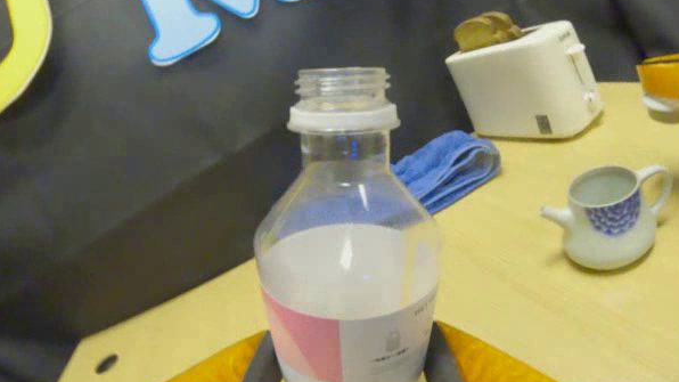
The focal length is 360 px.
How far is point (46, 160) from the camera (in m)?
0.440
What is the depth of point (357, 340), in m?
0.093
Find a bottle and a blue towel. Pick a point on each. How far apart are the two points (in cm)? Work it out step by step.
Bottle: pixel (348, 241), depth ≈ 9.4 cm
Blue towel: pixel (453, 163), depth ≈ 52.5 cm
Gap in the image plane ≈ 17.0 cm
Depth gap = 52.5 - 9.4 = 43.1 cm
Straight-line distance = sqrt(gap in the image plane^2 + depth gap^2) = sqrt(17.0^2 + 43.1^2) = 46.3 cm
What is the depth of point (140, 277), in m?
0.516
